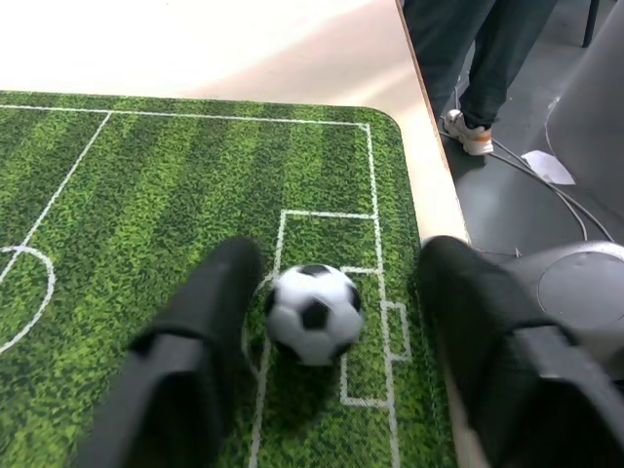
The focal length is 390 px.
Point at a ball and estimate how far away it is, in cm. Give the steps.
Location: (313, 313)
Edge pixels: (314, 265), (314, 365)
Size in pixels = 365 - 265 = 100 px
Physical size: about 2.4 cm
Distance from the camera = focal length * physical size / size in pixels = 390 * 2.4 / 100 = 9.4 cm
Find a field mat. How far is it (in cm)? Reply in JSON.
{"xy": [175, 185], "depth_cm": 13.5}
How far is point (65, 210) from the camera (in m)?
0.127
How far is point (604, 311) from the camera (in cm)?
25.8
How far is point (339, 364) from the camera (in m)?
0.093
